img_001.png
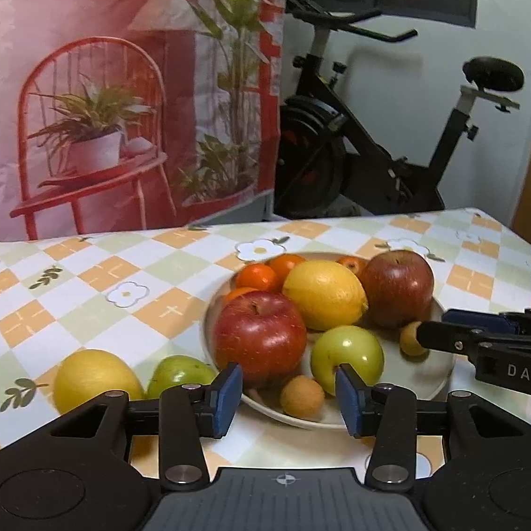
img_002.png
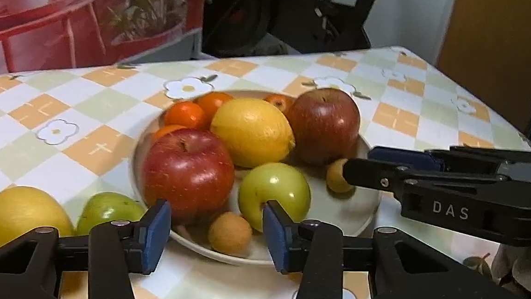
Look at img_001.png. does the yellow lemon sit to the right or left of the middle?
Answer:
Left.
